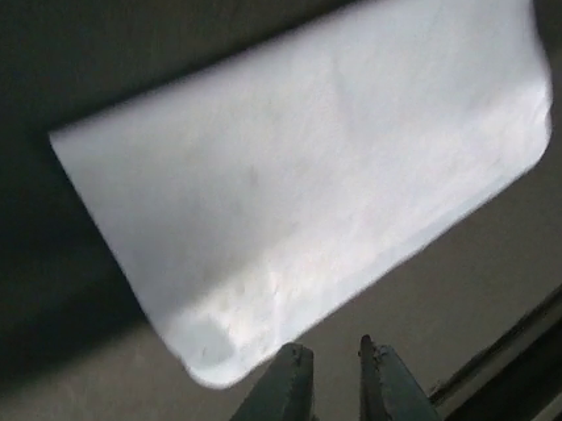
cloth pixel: (308, 187)
